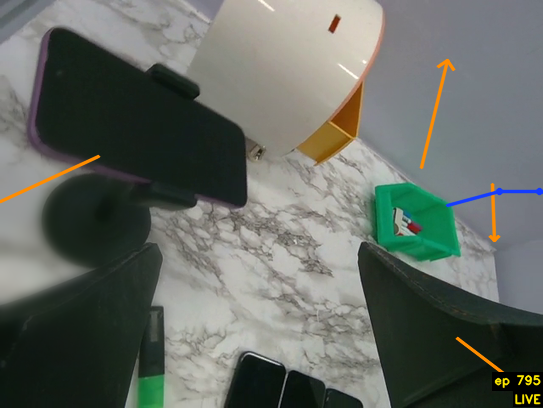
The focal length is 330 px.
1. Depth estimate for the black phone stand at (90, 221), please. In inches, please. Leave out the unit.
14.3
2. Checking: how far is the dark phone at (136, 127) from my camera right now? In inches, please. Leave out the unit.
7.4
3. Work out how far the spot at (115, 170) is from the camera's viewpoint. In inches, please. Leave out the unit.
6.9
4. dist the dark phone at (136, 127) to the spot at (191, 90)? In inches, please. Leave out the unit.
2.2
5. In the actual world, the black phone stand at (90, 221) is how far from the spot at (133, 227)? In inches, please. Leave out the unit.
1.8
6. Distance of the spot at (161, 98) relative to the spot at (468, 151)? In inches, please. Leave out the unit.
27.4
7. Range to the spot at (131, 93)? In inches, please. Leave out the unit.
7.5
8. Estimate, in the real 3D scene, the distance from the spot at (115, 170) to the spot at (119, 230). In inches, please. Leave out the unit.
9.1
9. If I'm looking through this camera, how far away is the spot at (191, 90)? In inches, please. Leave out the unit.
8.9
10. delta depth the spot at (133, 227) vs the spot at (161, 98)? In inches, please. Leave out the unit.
7.2
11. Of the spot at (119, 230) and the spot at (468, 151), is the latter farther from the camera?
Yep.
